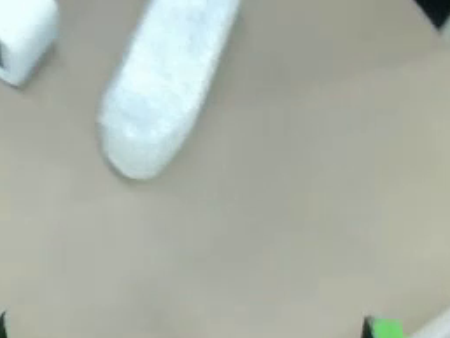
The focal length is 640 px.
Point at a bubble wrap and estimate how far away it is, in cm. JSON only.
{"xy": [153, 102], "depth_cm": 37.6}
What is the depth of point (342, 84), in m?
0.485
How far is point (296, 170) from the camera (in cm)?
45.8
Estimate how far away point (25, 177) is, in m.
0.433
